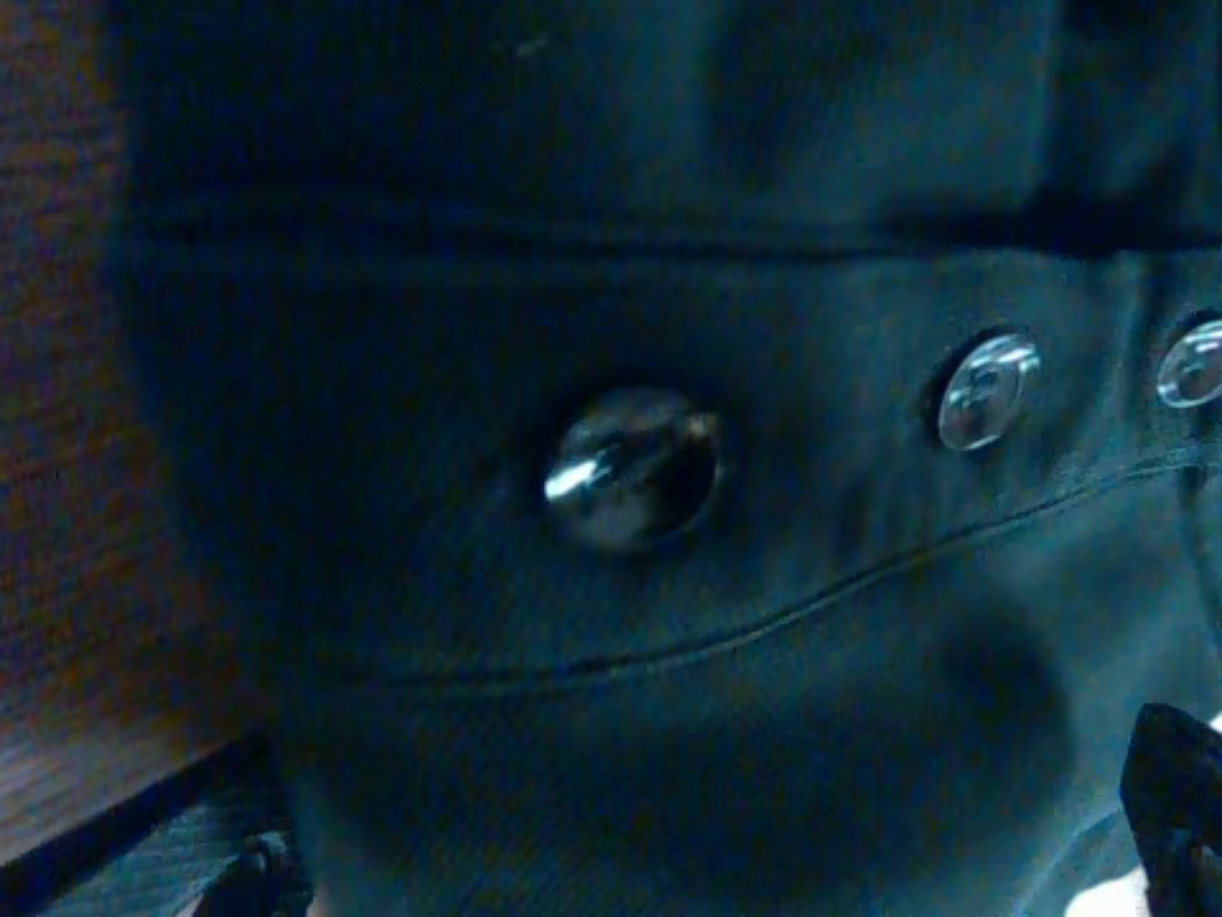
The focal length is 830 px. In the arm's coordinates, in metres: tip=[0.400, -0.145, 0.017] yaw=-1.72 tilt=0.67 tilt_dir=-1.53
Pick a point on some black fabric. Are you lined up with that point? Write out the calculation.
Black fabric: at (492, 207)
Spot straight below the gripper: (721, 752)
Error right in the picture ≈ -0.027 m
Error up in the picture ≈ 0.061 m
Picture right, in the arm's axes = (cos(yaw), sin(yaw)) = (cos(-1.72), sin(-1.72)) = (-0.149, -0.989)
Picture up, in the arm's axes = (-sin(yaw), cos(yaw)) = (0.989, -0.149)
Move = error right · picture right + error up · picture up = -0.027 · (-0.149, -0.989) + 0.061 · (0.989, -0.149) = (0.064, 0.018) m
New position = tip + move = (0.400, -0.145) + (0.064, 0.018) = (0.464, -0.127) m
Distance to move = √(0.064² + 0.018²) = 0.066 m
Lined up (within 0.02 m)? 0.066 ≥ 0.02, so no
